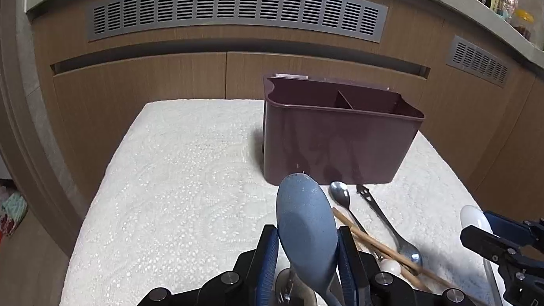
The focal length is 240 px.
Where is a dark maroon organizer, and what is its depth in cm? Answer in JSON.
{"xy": [353, 133], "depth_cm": 25.2}
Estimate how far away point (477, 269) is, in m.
0.22
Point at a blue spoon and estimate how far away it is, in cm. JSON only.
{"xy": [307, 232], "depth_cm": 11.0}
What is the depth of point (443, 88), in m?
0.51
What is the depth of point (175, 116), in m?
0.36
